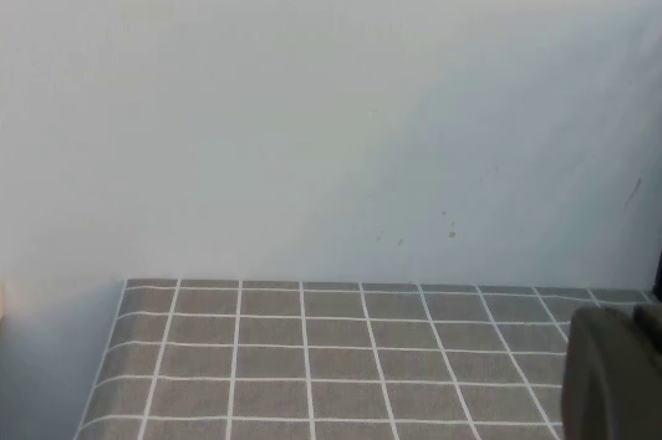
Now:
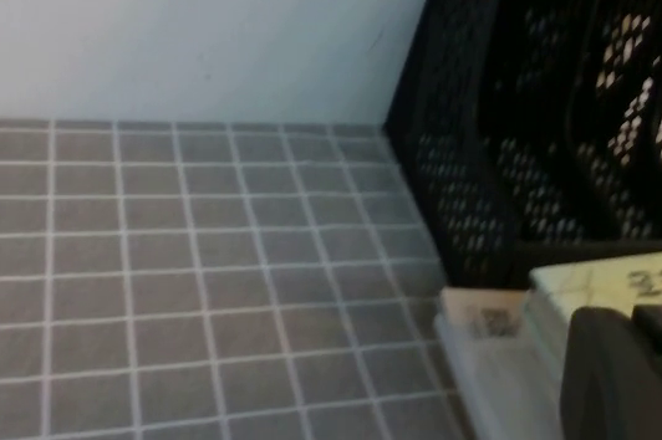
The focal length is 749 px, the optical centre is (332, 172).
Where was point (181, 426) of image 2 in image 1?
out of view
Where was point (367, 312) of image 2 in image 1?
out of view
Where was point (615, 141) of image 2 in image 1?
out of view
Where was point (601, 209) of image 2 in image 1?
out of view
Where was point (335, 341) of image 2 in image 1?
out of view
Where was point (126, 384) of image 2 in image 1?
out of view
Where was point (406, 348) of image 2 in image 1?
out of view
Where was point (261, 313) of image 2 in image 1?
out of view
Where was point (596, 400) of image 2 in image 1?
on the gripper
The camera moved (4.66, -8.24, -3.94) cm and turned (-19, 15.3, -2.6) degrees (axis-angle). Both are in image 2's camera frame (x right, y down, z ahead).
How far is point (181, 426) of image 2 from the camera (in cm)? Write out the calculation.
Same point in image 1: out of view, so can't triangulate
Estimated depth ≈ 43.5 cm
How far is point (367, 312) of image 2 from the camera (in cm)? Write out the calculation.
Same point in image 1: out of view, so can't triangulate
Estimated depth ≈ 54.1 cm
